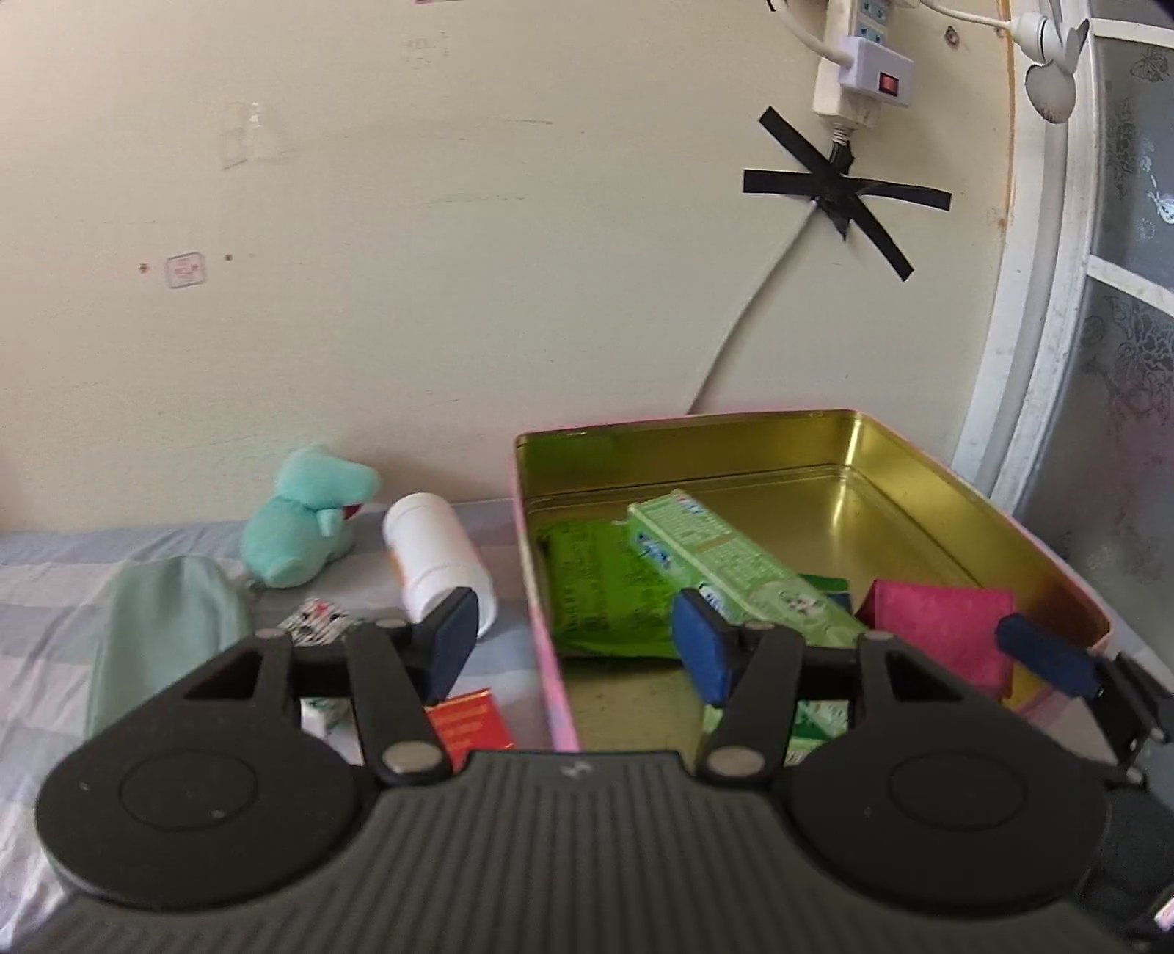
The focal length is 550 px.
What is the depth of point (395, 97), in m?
0.284
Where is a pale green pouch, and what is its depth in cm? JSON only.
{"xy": [162, 624], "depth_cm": 25.9}
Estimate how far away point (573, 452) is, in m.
0.407
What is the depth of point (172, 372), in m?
0.341
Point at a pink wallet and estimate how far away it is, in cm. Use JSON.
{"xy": [947, 624], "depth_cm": 23.6}
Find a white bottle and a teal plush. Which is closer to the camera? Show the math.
White bottle: pixel (434, 551), depth ≈ 30.2 cm
Teal plush: pixel (309, 514), depth ≈ 33.4 cm
Comparison: 30.2 < 33.4
Closer: white bottle
